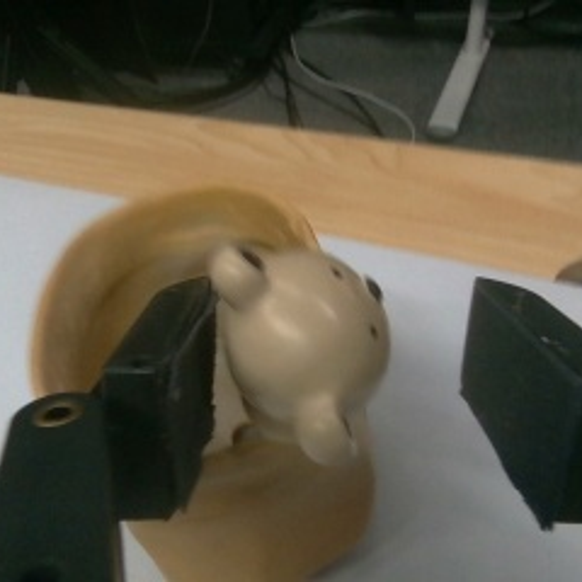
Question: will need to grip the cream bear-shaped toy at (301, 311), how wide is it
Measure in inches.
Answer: approximately 0.8 in

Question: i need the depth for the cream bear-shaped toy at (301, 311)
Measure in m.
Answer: approximately 0.070 m

